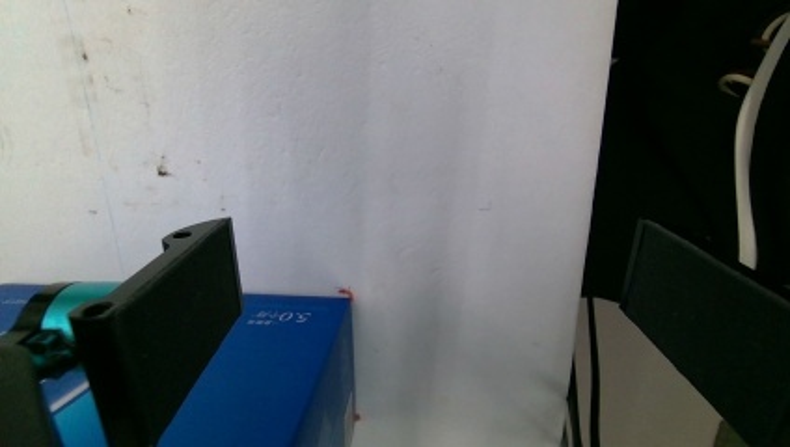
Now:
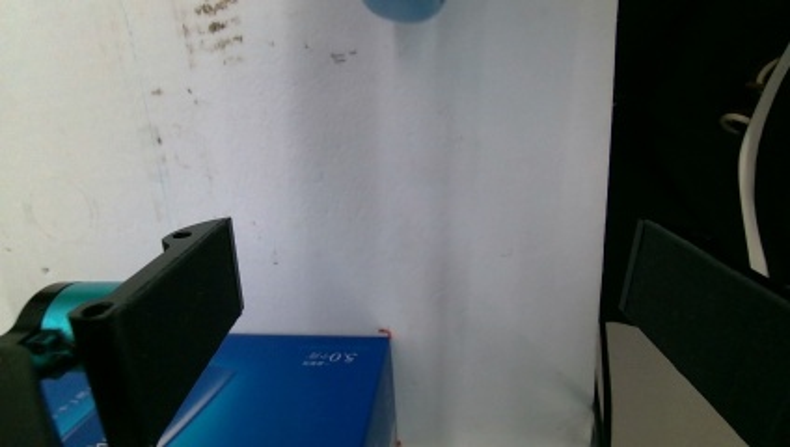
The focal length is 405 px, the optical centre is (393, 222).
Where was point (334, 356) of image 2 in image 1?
[285, 316]
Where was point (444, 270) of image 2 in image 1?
[414, 225]
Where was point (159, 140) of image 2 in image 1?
[84, 56]
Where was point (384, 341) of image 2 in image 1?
[344, 303]
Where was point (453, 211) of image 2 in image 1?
[428, 156]
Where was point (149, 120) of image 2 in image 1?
[72, 30]
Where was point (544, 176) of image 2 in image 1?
[532, 119]
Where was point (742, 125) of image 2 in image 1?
[742, 87]
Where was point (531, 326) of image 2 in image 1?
[508, 291]
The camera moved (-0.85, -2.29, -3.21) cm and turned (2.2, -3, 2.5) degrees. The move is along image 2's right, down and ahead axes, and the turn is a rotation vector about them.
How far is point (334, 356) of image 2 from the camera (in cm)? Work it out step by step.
In image 1: (285, 316)
Lens distortion: small
Without the rotation = (285, 316) rotated by (-2.2, 3, -2.5) degrees = (311, 335)
Disparity in x = 311 - 334 = -23 px
Pixels from centre = 311 - 393 = -82 px
Depth = (focal length * move right - pixels from centre * move ahead) / disparity = (405 * (-0.85) - (-82) * (-3.21)) / (-23) = (-344.25 - 263.22) / (-23) = -607.47 / (-23) = 26.4 cm
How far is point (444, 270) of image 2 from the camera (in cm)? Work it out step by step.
In image 1: (414, 225)
Lens distortion: small
Without the rotation = (414, 225) rotated by (-2.2, 3, -2.5) degrees = (436, 239)
Disparity in y = 239 - 270 = -31 px
Pixels from centre = 239 - 222 = 17 px
Depth = (focal length * move down - pixels from centre * move ahead) / disparity = (405 * (-2.29) - 17 * (-3.21)) / (-31) = (-927.45 - (-54.57)) / (-31) = -872.88 / (-31) = 28.2 cm
